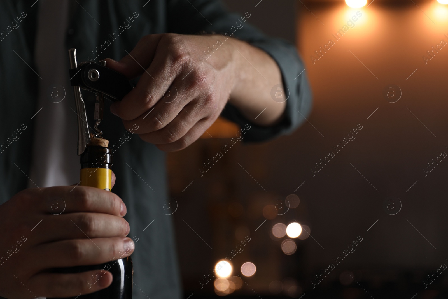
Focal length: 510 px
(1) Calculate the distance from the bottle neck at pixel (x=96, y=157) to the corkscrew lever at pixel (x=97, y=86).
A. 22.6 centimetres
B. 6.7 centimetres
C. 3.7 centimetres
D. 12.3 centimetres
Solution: B. 6.7 centimetres
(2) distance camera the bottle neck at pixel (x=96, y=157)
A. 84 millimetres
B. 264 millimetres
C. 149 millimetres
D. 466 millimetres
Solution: D. 466 millimetres
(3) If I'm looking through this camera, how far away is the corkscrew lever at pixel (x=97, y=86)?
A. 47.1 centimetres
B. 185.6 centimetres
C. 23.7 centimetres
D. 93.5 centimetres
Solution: A. 47.1 centimetres
